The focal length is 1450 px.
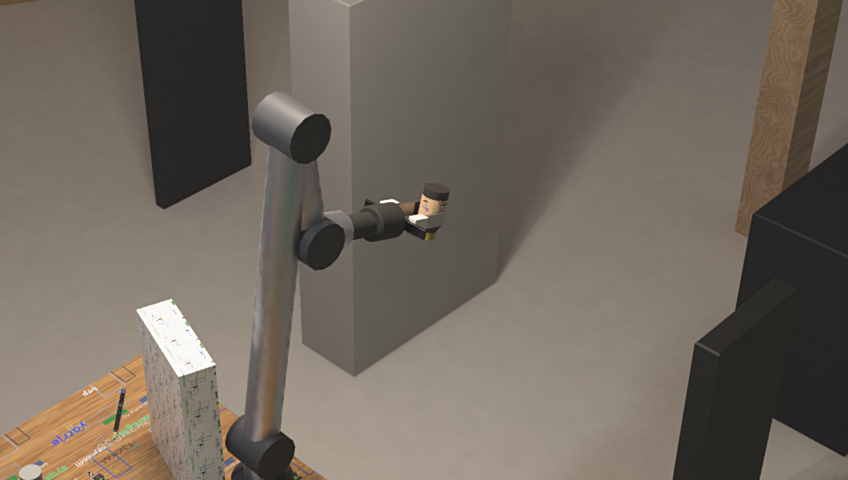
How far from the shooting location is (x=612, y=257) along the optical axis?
410.0 cm

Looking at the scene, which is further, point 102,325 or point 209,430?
point 102,325

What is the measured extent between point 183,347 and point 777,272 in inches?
63.87

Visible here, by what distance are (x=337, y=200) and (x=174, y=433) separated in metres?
1.14

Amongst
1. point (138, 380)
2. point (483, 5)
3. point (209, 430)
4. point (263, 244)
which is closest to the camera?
point (263, 244)

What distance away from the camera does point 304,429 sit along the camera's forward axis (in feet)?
11.50

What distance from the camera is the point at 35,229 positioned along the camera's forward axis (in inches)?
163.83

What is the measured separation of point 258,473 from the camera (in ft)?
7.57

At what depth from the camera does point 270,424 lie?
229.5cm

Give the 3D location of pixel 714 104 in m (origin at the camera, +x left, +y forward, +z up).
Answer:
(-0.963, 4.812, 0.449)

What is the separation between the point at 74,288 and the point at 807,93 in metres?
2.05

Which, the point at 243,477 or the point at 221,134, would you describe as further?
the point at 221,134

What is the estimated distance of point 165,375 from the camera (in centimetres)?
227.7

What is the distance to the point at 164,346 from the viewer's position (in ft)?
7.41

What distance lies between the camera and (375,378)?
3660mm

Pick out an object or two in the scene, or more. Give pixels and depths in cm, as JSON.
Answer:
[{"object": "box", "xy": [181, 394], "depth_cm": 222.4}]

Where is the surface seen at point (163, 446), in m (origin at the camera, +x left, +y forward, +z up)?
(0.437, 2.434, -0.346)

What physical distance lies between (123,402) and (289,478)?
1.242 ft
